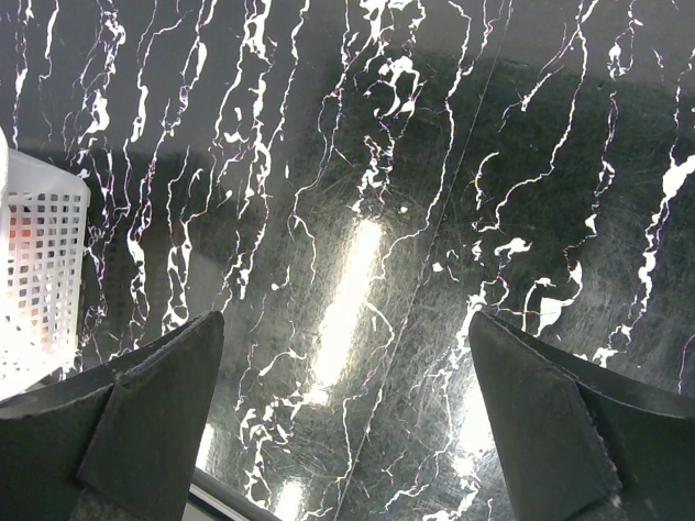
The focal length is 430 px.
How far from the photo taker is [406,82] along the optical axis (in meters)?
0.311

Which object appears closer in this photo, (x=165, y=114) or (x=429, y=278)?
(x=429, y=278)

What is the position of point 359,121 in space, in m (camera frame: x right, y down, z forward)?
(0.009, -0.105, 0.326)

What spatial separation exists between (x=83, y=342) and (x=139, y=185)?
0.184m

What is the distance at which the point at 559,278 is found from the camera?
28.1 cm

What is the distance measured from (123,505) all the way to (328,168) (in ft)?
0.926

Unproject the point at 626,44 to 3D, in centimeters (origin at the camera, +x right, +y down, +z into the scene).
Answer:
(17.0, -13.2, 26.0)

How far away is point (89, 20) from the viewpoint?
422 millimetres

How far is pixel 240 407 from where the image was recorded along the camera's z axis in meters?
0.383

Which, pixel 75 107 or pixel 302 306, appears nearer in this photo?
pixel 302 306

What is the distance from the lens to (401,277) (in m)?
0.321

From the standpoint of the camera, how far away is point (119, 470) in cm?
8.2

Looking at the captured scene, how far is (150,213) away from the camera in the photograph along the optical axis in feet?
1.338

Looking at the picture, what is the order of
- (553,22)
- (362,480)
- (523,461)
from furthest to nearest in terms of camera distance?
(362,480) → (553,22) → (523,461)

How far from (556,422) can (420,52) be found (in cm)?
28.5

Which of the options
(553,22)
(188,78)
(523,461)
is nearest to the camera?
(523,461)

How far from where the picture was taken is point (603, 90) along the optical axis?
26.6cm

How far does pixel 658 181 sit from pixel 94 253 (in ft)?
1.593

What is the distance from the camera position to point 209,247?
384mm

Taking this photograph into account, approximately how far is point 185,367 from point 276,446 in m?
0.289

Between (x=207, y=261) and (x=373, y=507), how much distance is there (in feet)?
0.820

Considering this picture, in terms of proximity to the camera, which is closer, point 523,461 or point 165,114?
point 523,461

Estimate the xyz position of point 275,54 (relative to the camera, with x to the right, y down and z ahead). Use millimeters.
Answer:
(-58, -167, 349)
